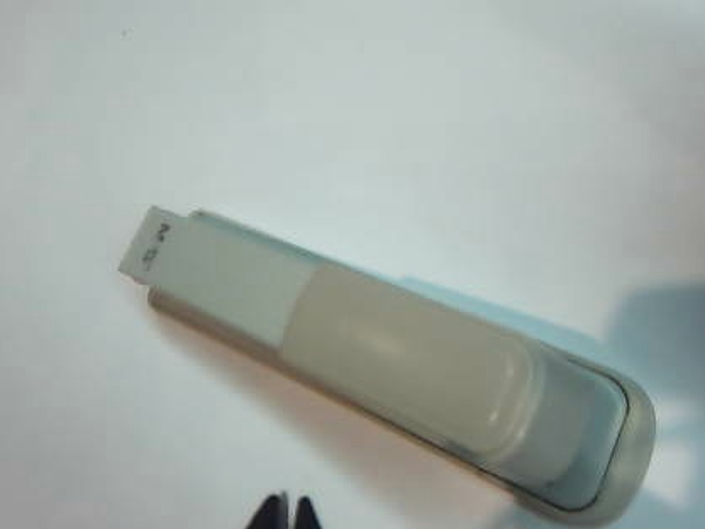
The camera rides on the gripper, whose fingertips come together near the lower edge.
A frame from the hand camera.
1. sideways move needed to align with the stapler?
Probably 0.013 m right.
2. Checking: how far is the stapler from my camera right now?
It's 0.167 m away.
